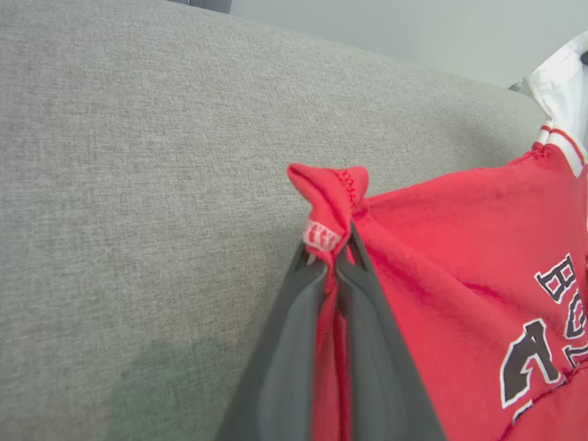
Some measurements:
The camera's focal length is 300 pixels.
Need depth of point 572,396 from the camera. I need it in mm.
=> 168
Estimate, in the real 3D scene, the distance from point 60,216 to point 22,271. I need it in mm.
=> 23
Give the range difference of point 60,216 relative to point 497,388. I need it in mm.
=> -34
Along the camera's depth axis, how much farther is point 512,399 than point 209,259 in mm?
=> 22
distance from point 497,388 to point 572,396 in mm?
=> 68
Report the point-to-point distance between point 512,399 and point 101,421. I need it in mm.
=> 196
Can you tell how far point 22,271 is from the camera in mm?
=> 108
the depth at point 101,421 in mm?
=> 100
